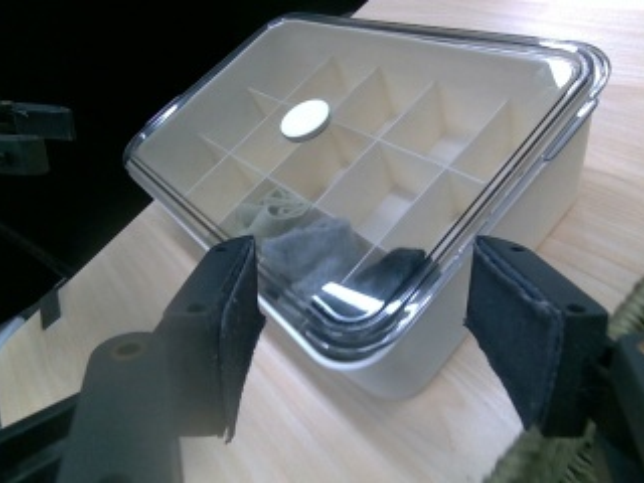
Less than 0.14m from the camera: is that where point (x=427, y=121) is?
no
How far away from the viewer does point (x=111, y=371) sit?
0.064m
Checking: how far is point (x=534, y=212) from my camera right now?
0.219m
